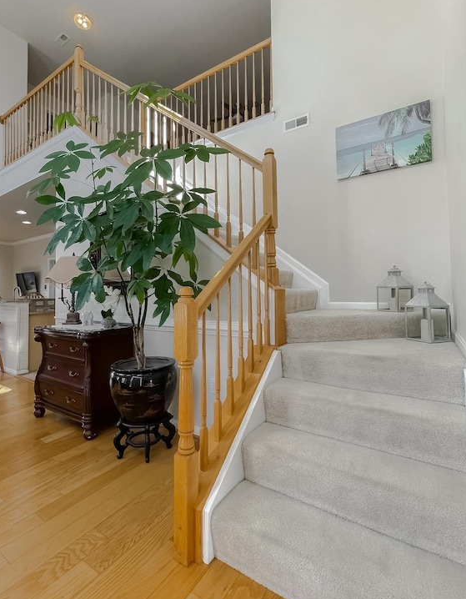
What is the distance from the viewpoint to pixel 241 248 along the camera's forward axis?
1.64 metres

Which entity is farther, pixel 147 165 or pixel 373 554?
pixel 147 165

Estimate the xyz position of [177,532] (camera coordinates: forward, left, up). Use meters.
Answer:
(1.23, 0.22, -0.95)

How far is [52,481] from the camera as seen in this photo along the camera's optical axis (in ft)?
5.83

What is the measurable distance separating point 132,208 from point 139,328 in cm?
79

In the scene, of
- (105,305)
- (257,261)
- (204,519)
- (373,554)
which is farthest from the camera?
(105,305)

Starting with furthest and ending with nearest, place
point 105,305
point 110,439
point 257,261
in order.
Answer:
point 105,305 > point 110,439 > point 257,261

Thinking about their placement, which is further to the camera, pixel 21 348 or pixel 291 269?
pixel 21 348

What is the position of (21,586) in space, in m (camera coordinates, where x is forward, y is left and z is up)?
(1.11, 0.78, -1.06)

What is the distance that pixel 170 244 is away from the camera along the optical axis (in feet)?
5.99

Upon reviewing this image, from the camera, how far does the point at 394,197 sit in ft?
8.43

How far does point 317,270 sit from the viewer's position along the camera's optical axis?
9.66ft

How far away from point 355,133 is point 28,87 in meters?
6.93

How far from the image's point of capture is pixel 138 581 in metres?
1.13

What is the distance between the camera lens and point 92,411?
2328 millimetres

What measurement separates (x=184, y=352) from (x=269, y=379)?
26.6 inches

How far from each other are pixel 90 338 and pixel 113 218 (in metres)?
0.95

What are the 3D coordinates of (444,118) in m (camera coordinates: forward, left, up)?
(2.31, -1.58, 1.34)

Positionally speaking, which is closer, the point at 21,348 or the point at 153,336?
the point at 153,336

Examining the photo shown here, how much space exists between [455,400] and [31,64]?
796 cm

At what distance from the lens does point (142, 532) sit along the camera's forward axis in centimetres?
138

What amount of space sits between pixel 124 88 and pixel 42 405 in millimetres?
2937

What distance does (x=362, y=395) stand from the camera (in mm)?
1503
